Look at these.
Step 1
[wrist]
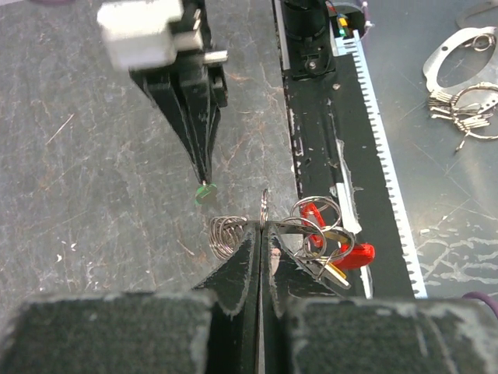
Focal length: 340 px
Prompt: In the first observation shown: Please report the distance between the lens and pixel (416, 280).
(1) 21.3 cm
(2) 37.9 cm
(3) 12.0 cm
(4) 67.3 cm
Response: (2)

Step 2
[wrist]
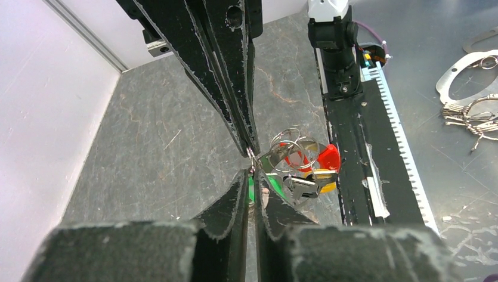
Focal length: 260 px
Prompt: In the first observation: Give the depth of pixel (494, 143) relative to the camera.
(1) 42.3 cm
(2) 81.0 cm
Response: (1)

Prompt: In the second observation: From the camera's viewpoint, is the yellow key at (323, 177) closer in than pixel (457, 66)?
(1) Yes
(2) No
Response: (1)

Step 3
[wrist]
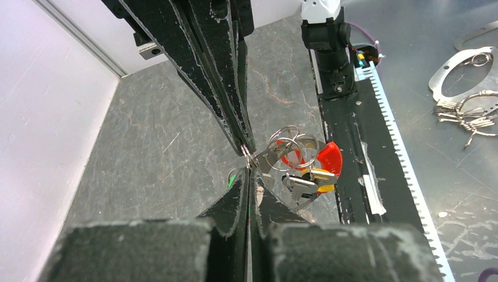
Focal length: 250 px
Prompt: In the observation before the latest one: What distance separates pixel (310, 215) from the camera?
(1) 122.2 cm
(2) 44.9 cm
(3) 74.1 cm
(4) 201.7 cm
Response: (2)

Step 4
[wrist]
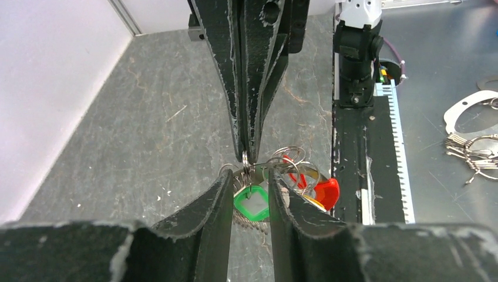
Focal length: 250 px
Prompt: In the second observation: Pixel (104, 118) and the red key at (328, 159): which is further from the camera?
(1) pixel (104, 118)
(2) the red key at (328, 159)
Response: (1)

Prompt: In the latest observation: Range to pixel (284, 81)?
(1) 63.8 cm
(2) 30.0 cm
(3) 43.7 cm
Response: (1)

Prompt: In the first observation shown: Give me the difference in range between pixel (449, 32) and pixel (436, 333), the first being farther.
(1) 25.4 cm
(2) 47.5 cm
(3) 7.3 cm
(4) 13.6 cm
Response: (2)

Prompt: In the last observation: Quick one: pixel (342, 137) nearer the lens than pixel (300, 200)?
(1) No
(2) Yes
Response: (1)

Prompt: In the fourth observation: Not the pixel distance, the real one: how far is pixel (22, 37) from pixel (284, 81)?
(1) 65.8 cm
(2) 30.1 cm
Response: (1)

